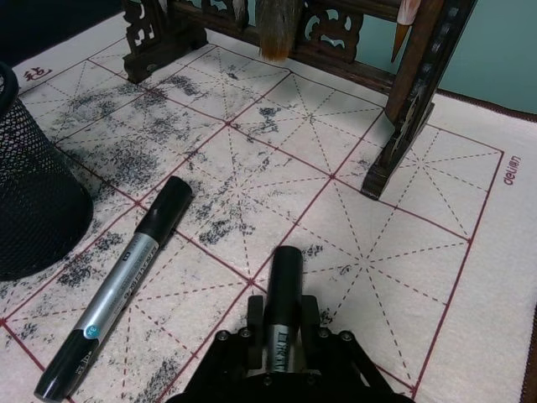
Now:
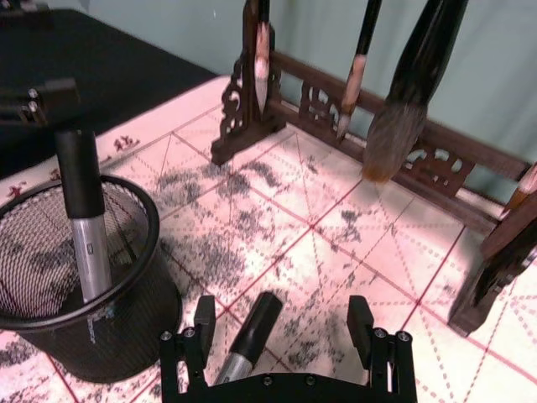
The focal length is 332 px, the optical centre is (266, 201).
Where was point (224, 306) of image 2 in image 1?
[135, 201]
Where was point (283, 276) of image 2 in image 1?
[196, 169]
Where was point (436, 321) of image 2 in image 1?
[349, 190]
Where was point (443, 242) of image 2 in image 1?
[361, 124]
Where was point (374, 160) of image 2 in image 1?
[265, 29]
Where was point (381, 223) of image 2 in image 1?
[300, 115]
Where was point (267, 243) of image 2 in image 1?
[180, 142]
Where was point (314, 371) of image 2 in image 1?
[224, 245]
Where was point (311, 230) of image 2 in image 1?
[227, 127]
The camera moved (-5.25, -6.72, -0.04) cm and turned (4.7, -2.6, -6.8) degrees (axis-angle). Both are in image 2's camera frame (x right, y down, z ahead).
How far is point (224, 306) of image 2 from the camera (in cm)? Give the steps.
Match in image 1: (135, 201)
Lens distortion: small
Corrected for the turn = (135, 201) rotated by (-4.7, 2.6, 6.8) degrees = (151, 214)
Shift in y = 214 − 306 = -92 px
Pixels from centre = 214 − 201 = 13 px
Depth = (focal length × move down − pixels from centre × move ahead) / shift = (332 × (-6.72) − 13 × (-0.04)) / (-92) = (-2231.04 − (-0.52)) / (-92) = -2230.52 / (-92) = 24.2 cm
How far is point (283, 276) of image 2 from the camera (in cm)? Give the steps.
Match in image 1: (196, 169)
Lens distortion: small
Corrected for the turn = (196, 169) rotated by (-4.7, 2.6, 6.8) degrees = (215, 189)
Shift in y = 189 − 276 = -87 px
Pixels from centre = 189 − 201 = -12 px
Depth = (focal length × move down − pixels from centre × move ahead) / shift = (332 × (-6.72) − (-12) × (-0.04)) / (-87) = (-2231.04 − 0.48) / (-87) = -2231.52 / (-87) = 25.6 cm
